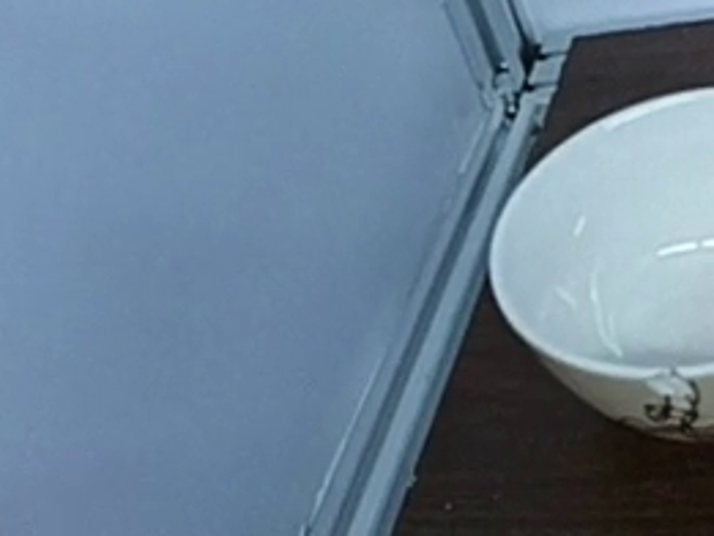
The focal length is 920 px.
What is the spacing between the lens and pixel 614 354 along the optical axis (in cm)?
27.3

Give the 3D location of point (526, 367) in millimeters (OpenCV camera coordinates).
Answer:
(58, 35, 314)

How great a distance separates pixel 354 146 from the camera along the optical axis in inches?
15.58

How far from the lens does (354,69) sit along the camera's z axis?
39.9cm

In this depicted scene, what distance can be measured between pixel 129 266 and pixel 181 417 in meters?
0.053

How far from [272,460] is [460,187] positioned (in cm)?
19.0

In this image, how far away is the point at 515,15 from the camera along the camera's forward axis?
501 mm

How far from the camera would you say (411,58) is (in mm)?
441

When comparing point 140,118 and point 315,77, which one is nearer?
point 140,118

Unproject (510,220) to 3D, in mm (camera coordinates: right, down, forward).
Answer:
(45, -14, 270)

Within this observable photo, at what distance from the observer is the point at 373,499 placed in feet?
1.001

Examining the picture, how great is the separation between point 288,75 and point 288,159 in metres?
0.034

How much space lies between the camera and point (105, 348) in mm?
277

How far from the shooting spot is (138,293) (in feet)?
0.949

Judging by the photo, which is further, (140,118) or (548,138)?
(548,138)

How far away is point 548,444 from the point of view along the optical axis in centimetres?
28.6

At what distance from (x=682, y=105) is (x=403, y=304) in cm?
18.1

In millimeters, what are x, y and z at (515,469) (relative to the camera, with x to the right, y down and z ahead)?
(49, 64, 285)

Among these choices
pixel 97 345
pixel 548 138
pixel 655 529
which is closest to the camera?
pixel 655 529

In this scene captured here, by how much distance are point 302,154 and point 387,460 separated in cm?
12.7

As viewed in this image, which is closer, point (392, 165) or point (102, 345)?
point (102, 345)

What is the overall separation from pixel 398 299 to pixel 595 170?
15.6 cm

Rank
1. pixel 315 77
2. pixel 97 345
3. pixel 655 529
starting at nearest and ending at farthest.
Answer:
pixel 655 529 < pixel 97 345 < pixel 315 77
